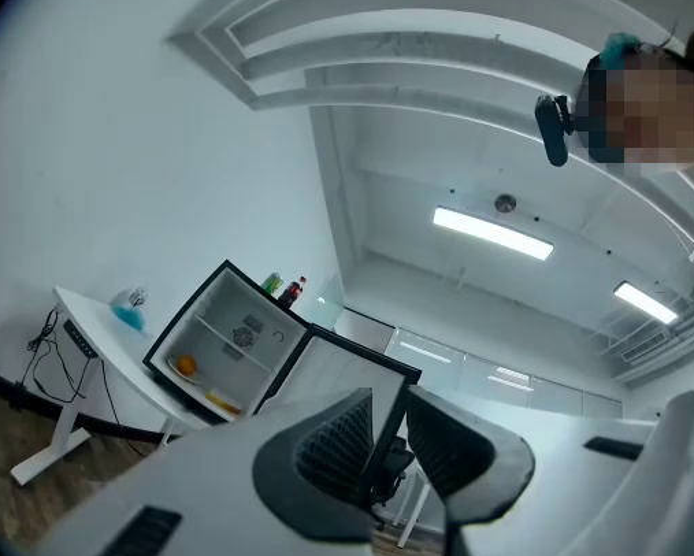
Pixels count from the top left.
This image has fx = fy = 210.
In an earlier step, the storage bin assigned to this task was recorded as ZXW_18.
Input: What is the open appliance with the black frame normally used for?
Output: Keeping food and drinks cold
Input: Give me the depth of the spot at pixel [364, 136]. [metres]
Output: 2.00 m
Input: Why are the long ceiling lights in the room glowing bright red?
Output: The ceiling lights are not red; they are glowing white.
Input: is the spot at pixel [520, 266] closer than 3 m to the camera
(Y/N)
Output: Y
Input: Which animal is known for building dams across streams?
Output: The beaver
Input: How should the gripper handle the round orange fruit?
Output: It should close gently around the middle of the fruit so as not to bruise it.
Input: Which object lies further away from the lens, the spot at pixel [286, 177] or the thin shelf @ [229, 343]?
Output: The spot at pixel [286, 177]
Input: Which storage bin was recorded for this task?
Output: The storage bin recorded for this task was ZXW_18.
